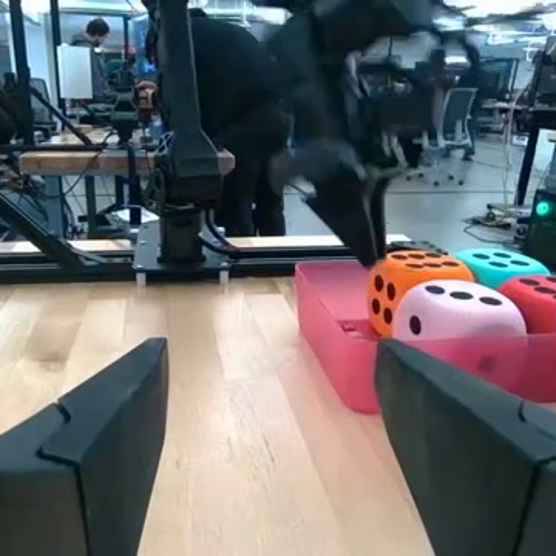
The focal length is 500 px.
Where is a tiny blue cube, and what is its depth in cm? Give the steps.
Location: (496, 264)
Endpoints: (470, 268), (547, 268)
Size in the image = 547 − 470 = 77 px
Physical size ≈ 7.4 cm
Depth = focal length × physical size ÷ size in the image = 500 × 7.4 ÷ 77 = 48.1 cm
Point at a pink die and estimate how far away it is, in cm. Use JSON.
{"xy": [447, 308], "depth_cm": 39.5}
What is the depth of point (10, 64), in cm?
191.2
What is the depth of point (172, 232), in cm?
65.2
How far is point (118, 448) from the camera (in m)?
0.071
